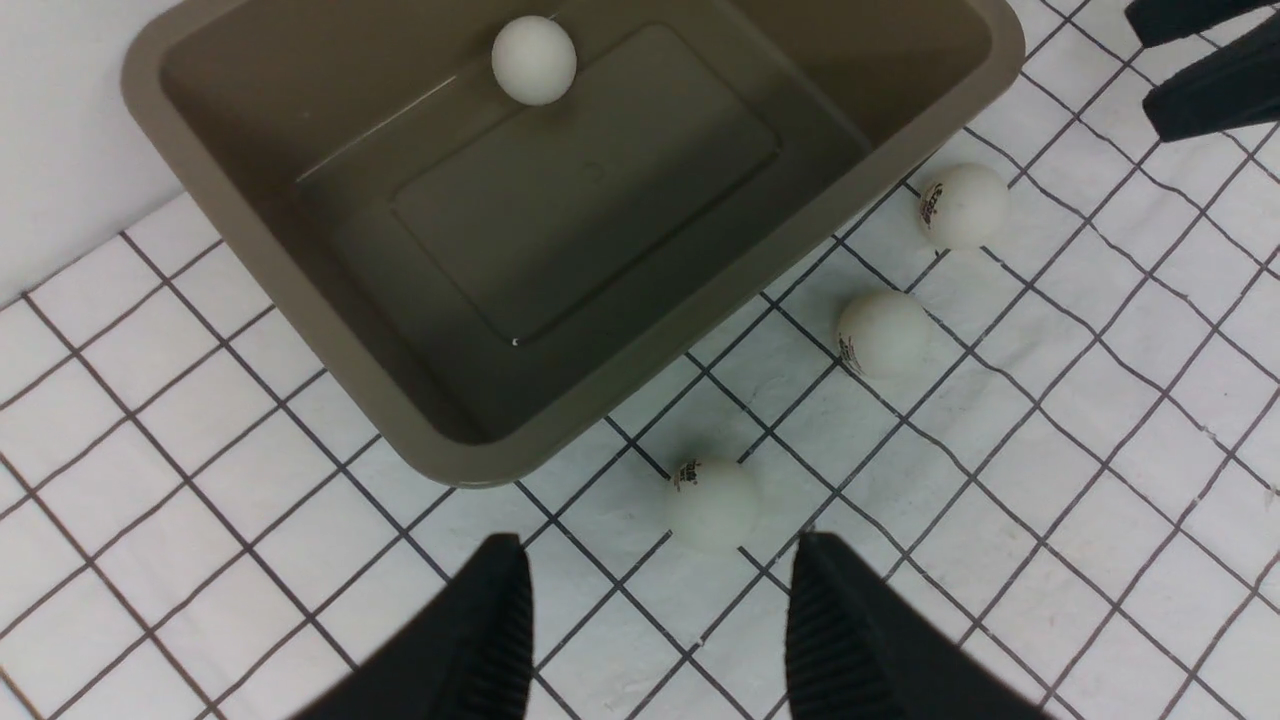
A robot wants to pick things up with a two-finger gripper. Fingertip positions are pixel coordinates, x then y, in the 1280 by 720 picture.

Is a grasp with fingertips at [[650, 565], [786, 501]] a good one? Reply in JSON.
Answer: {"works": true}

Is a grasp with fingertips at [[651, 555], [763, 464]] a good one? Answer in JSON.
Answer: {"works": true}

